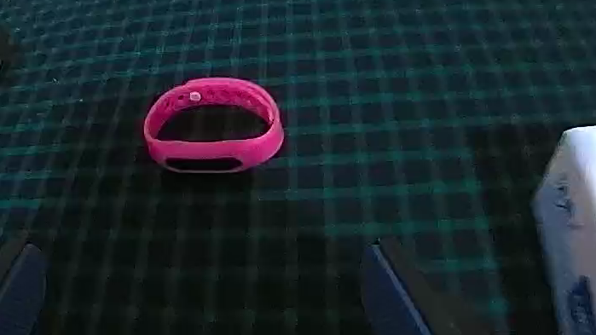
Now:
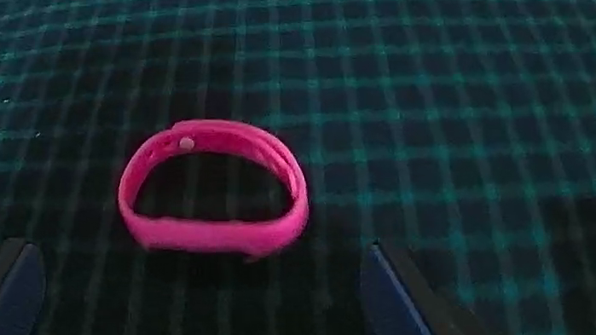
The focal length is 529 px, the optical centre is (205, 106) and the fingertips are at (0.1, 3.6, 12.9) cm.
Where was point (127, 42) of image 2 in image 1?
[150, 42]
